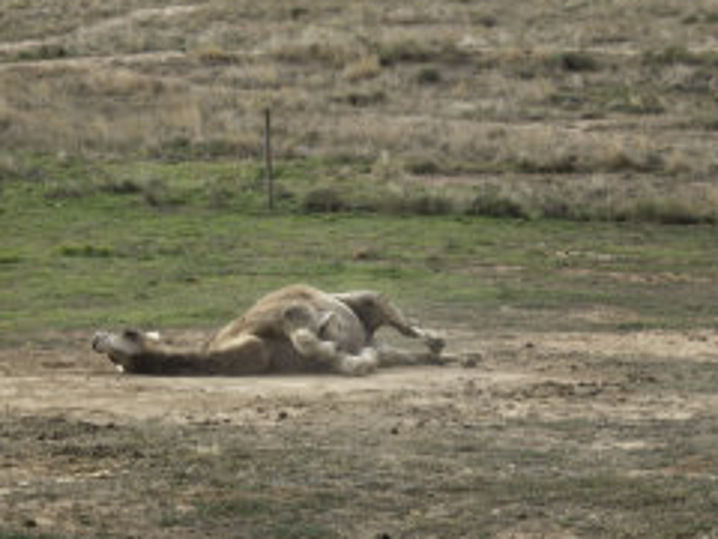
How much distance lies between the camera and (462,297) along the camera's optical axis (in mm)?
21666

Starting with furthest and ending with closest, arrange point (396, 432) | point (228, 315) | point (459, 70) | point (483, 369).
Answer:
1. point (459, 70)
2. point (228, 315)
3. point (483, 369)
4. point (396, 432)

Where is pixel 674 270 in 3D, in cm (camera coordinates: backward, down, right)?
(-2451, 2, 423)

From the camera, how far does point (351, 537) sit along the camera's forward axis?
975 centimetres

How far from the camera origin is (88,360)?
16564mm

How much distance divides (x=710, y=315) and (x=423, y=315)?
3136 millimetres

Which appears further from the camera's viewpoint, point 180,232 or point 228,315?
point 180,232

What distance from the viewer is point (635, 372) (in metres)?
15.5

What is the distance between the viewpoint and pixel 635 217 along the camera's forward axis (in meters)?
30.4

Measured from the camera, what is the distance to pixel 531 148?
39076 millimetres

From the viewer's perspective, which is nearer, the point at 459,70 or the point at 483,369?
the point at 483,369

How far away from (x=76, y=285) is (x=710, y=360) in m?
9.31

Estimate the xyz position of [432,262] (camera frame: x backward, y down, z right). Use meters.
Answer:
(-25.44, -0.10, 1.02)

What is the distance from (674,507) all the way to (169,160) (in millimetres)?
29605

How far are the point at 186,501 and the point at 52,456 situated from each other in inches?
62.4

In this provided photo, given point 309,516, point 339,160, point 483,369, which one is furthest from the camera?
point 339,160

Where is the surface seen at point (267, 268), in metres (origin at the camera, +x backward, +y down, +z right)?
(-24.52, -0.02, -1.22)

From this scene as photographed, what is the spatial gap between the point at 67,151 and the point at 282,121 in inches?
216

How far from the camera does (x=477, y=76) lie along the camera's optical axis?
49637 mm

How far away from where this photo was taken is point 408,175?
36965 millimetres

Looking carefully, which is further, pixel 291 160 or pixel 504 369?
pixel 291 160

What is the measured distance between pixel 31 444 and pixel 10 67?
139 feet

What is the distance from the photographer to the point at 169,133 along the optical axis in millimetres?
42580
